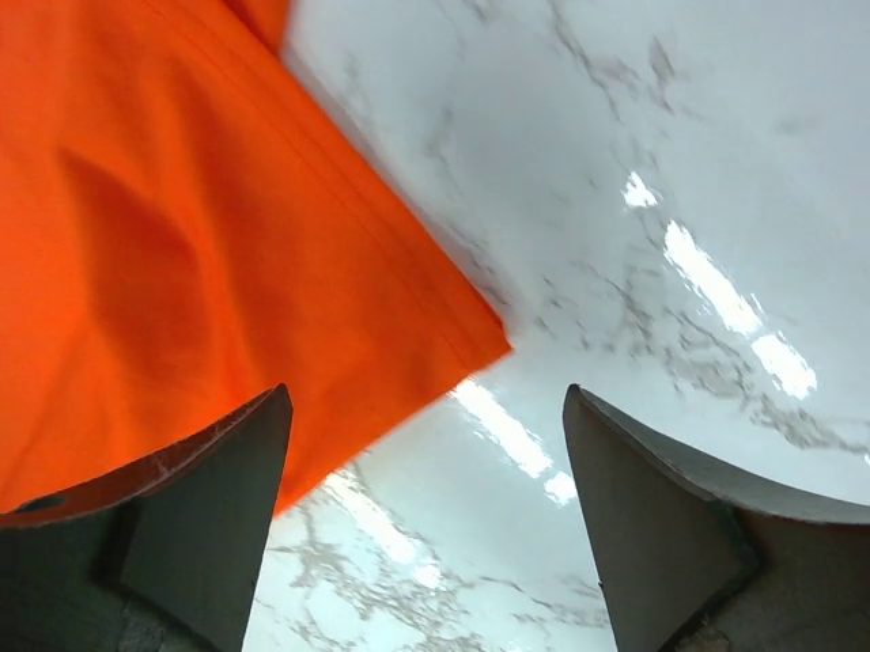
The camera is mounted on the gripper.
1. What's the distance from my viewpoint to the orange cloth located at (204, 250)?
roughly 19.6 cm
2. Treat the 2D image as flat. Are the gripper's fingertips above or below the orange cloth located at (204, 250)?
below
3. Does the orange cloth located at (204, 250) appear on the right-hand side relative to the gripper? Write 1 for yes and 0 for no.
0
